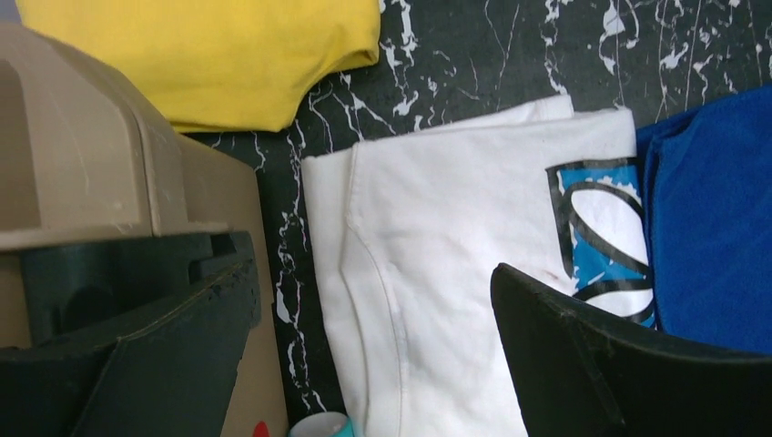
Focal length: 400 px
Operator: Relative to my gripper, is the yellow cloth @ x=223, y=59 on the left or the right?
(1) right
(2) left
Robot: (2)
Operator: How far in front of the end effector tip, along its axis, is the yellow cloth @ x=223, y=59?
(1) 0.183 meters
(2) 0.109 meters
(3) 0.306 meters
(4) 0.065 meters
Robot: (1)
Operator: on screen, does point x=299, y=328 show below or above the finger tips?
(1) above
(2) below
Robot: (2)
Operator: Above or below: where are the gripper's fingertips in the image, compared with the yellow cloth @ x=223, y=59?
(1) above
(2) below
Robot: (2)
